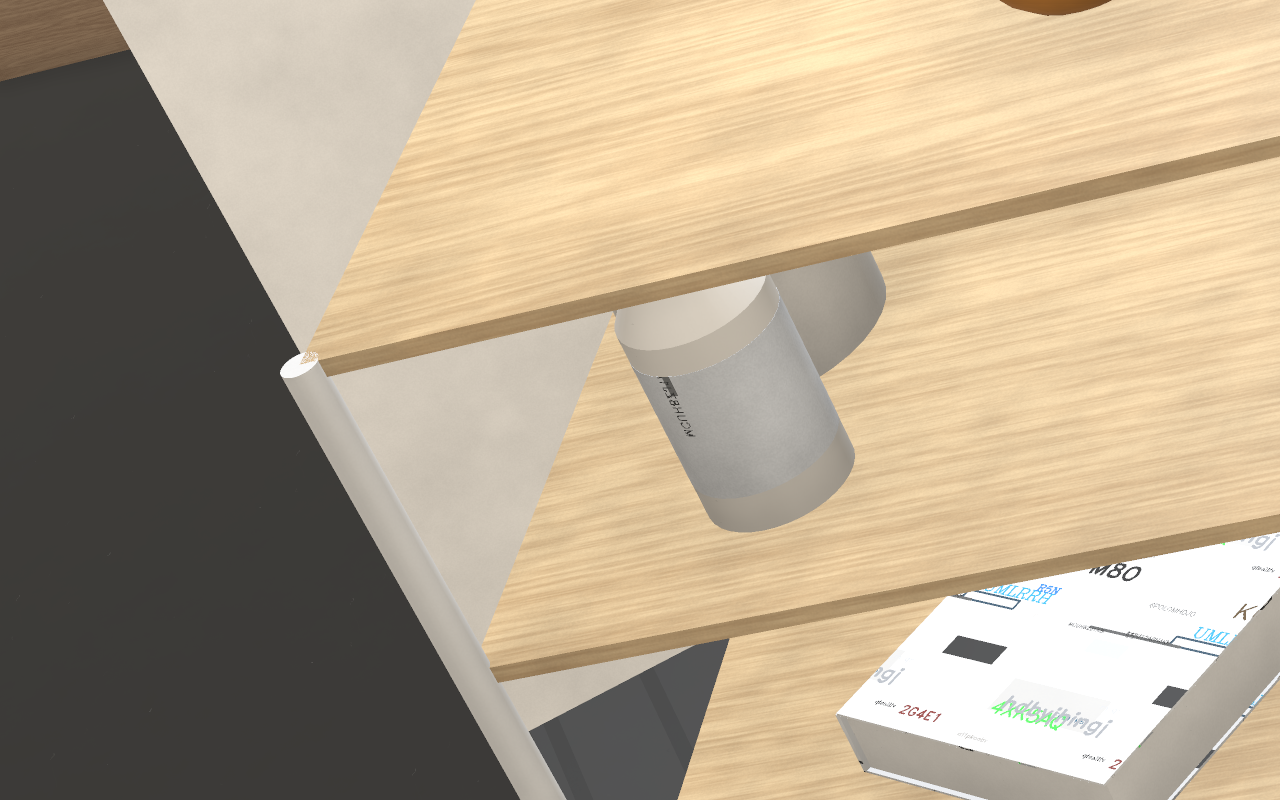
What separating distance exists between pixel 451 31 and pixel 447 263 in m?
0.456

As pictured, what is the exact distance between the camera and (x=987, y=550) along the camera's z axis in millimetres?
1355

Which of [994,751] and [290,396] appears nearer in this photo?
[994,751]

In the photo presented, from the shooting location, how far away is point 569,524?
1474 mm

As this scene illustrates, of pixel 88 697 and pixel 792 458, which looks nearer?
pixel 792 458

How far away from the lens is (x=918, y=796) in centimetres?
149.2

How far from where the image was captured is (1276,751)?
1.430 meters

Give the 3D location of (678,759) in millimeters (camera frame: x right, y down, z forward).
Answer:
(17, 156, 1821)

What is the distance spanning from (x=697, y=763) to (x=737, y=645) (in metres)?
0.068

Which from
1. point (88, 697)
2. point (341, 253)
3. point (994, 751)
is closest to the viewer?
point (994, 751)

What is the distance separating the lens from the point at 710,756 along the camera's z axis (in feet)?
5.131

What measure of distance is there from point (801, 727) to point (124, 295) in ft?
9.150

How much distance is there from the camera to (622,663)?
6.476 ft

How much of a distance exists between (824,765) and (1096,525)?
224 mm

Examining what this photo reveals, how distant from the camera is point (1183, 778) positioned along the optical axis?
1435 mm

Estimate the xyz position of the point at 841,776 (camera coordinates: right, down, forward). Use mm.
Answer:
(73, 136, 1520)

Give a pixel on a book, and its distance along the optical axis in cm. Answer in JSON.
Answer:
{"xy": [1078, 680], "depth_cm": 145.8}

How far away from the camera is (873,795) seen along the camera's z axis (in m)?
1.503
